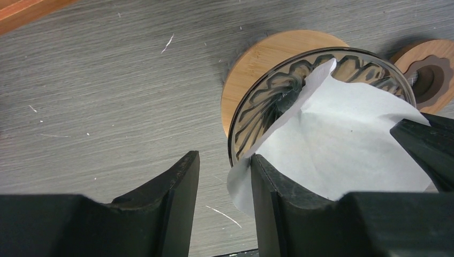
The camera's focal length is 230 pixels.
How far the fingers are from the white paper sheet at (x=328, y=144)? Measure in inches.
2.6 inches
